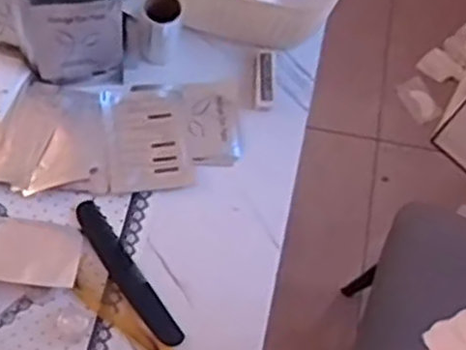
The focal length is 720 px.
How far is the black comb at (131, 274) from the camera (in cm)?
69.0
